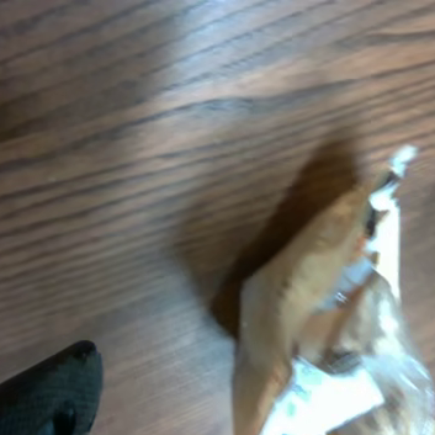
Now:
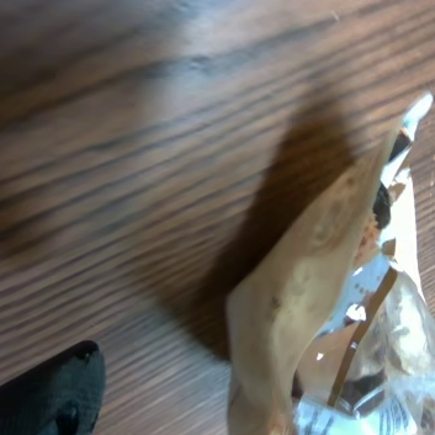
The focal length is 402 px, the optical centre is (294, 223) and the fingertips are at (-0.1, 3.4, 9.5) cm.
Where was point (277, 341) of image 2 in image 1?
[285, 313]
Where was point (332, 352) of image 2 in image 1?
[324, 326]
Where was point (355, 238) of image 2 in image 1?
[350, 244]
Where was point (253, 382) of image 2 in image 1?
[258, 349]
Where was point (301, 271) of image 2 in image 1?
[307, 263]
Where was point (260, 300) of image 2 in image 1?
[274, 281]
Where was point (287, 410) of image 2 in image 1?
[286, 363]
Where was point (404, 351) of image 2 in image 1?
[378, 336]
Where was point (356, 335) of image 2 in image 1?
[343, 316]
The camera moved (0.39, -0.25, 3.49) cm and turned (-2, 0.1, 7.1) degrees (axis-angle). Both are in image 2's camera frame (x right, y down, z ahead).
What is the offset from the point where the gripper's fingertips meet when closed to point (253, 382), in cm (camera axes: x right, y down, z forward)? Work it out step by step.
Same point in image 1: (258, 349)
Lens distortion: small
Corrected for the turn = (258, 349) rotated by (2, -0.1, -7.1) degrees = (272, 337)
Shift in y = 337 - 382 = -45 px
Pixels from centre = 337 - 223 = 114 px
Depth = (focal length * move down - pixels from centre * move ahead) / shift = (402 * (-0.25) - 114 * 3.49) / (-45) = (-100.5 - 397.86) / (-45) = -498.36 / (-45) = 11.1 cm
Right of the camera = (x - centre x) * depth / focal length = (253 - 294) * 11.1 / 402 = -1.1 cm
Down from the camera = (y - centre y) * depth / focal length = (382 - 223) * 11.1 / 402 = 4.4 cm
From the fingertips = (right, down, depth) - fingertips = (-1.1, 4.4, 11.1) - (-0.1, 3.4, 9.5) = (-1.0, 1.0, 1.6) cm
Between the fingers? maybe
